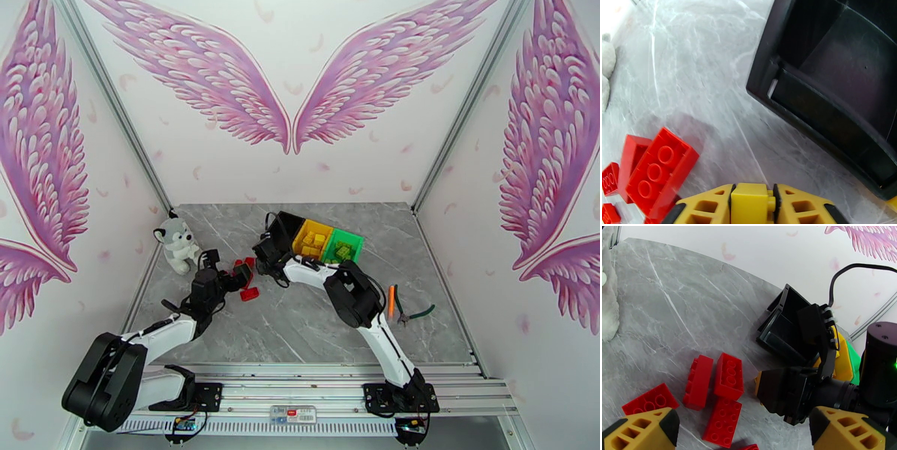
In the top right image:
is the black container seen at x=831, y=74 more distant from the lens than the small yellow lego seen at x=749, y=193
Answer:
Yes.
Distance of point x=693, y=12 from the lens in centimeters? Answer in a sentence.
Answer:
The estimated depth of point x=693, y=12 from the camera is 16.2 cm.
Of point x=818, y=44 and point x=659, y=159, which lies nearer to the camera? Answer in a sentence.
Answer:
In this photo, of point x=818, y=44 and point x=659, y=159, the one closer to the camera is point x=659, y=159.
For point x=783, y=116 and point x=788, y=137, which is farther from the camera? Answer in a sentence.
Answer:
Comparing point x=788, y=137 and point x=783, y=116, the more distant object is point x=788, y=137.
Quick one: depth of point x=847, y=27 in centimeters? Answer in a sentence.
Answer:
The depth of point x=847, y=27 is 11.8 cm.
